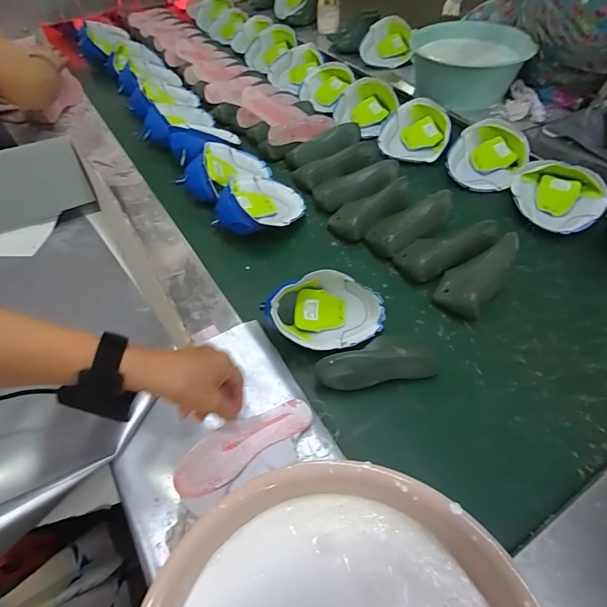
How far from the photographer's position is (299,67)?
3.936ft

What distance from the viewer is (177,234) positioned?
742mm

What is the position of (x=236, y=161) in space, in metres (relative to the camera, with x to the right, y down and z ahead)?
(-0.156, -0.328, 0.880)

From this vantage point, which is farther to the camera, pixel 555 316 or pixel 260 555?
pixel 555 316

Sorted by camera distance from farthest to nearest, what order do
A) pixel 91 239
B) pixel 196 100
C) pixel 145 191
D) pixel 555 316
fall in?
pixel 196 100
pixel 145 191
pixel 91 239
pixel 555 316

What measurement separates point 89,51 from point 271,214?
1149mm

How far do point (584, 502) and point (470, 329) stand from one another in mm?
271

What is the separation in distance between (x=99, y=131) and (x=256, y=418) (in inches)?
38.16

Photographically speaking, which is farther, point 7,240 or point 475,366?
point 7,240

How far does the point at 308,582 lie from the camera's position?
1.052 ft

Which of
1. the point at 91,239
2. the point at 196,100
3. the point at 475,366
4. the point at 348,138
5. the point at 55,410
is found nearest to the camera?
the point at 55,410

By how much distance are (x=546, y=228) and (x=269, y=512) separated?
74.3cm

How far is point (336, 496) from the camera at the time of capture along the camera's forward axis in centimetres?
35.7

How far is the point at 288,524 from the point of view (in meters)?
0.341

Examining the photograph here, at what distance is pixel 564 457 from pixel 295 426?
347 mm

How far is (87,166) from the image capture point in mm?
727

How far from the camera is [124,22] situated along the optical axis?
1566mm

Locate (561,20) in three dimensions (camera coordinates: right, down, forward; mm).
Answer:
(565, -621, 875)

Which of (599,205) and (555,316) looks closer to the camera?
(555,316)

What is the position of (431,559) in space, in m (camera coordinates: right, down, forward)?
(0.110, 0.222, 0.327)

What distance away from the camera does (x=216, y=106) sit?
1084 millimetres

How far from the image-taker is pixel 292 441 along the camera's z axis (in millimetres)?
470

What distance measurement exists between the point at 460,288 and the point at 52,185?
2.542 ft
